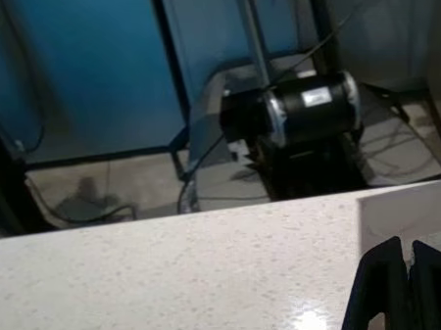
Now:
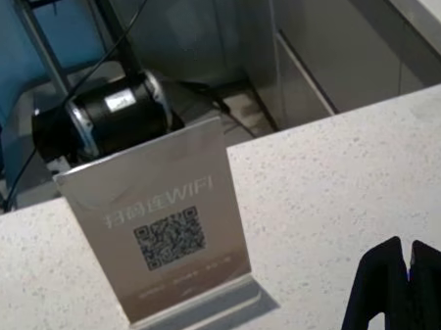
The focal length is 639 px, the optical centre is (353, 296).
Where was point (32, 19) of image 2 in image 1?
[252, 7]
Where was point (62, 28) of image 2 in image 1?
[274, 19]
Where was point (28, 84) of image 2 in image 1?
[223, 66]
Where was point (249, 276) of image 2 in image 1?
out of view
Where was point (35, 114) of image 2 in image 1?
[225, 94]
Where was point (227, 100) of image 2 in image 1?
[406, 108]
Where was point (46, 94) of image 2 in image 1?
[239, 78]
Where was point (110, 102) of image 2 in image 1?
[306, 97]
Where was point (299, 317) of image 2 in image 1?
out of view
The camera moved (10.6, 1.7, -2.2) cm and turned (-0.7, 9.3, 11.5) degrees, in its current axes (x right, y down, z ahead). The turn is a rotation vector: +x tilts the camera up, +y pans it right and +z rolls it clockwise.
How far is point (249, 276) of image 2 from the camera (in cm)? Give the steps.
Match in image 1: out of view, so can't triangulate
Depth by eye ≈ 51.8 cm
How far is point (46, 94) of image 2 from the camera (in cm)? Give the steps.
Match in image 1: (239, 78)
Lens distortion: small
With the camera's turn undone = (239, 78) rotated by (0.7, -9.3, -11.5) degrees = (83, 98)
Parallax in x = 83 - 46 = 37 px
Pixels from centre = 83 - 353 = -270 px
Depth = (focal length * move right - pixels from centre * move ahead) / parallax = (639 * 10.6 - (-270) * (-2.2)) / 37 = (6773.4 - 594) / 37 = 6179.4 / 37 = 167.0 cm
